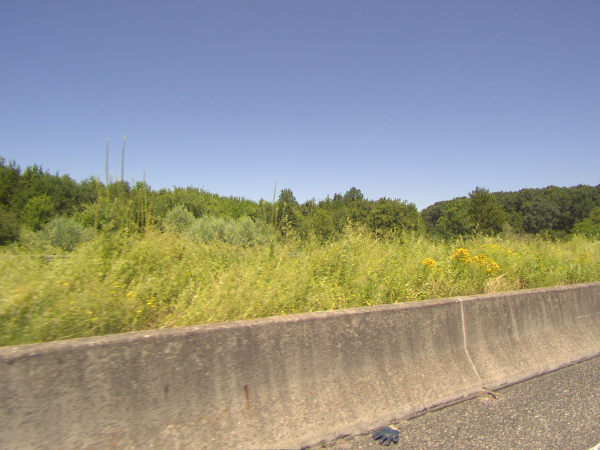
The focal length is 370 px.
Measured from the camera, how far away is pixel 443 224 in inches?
2719

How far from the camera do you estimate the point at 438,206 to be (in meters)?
70.7

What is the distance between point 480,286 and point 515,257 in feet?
3.91

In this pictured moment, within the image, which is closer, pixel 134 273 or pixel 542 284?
pixel 134 273

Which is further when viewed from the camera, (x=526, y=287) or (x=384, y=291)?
(x=526, y=287)

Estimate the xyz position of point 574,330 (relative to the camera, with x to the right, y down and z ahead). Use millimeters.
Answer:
(3496, 1288, 4820)

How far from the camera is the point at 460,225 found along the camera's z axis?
67502 mm

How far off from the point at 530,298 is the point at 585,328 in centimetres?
123

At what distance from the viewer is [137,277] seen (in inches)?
122

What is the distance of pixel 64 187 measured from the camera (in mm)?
49995

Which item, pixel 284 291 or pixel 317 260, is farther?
pixel 317 260

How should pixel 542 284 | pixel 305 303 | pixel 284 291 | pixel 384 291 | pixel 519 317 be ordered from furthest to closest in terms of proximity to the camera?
1. pixel 542 284
2. pixel 519 317
3. pixel 384 291
4. pixel 305 303
5. pixel 284 291

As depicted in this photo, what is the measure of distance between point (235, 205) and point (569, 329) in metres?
50.3

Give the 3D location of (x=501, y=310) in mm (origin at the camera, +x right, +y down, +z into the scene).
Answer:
(2192, 895, 4102)

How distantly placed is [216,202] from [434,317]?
5083 cm

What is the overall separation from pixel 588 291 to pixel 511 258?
103 cm

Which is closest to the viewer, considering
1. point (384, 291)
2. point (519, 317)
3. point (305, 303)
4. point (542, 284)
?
point (305, 303)

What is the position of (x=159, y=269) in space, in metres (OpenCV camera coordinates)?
(-1.19, 0.36, 3.08)

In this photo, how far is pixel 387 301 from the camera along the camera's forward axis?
3.87 meters

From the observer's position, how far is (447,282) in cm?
442

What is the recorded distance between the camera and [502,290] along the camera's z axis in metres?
4.25

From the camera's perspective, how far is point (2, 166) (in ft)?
162

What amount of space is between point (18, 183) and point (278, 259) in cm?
5904
